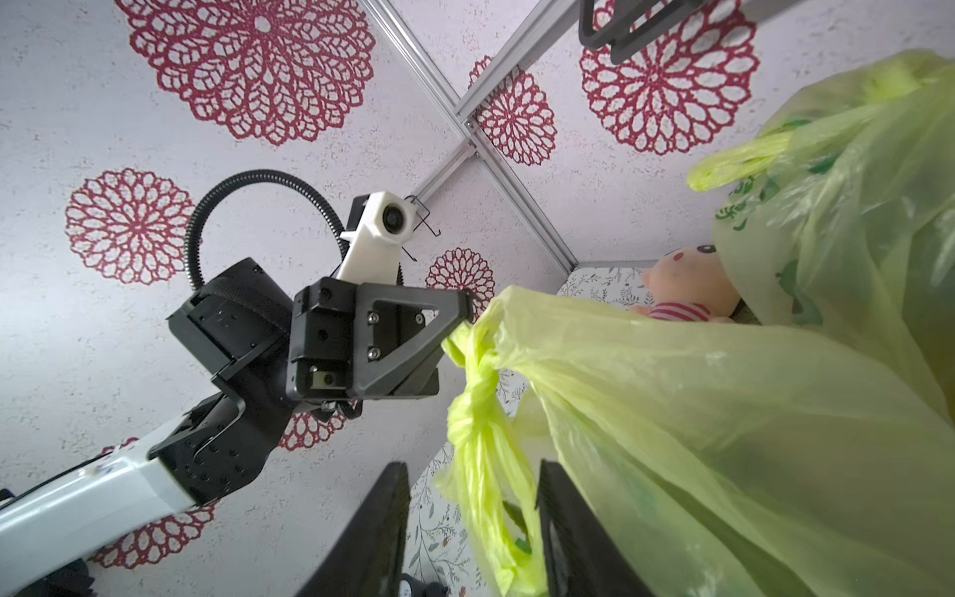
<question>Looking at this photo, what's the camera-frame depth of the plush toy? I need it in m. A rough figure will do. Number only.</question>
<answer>0.41</answer>
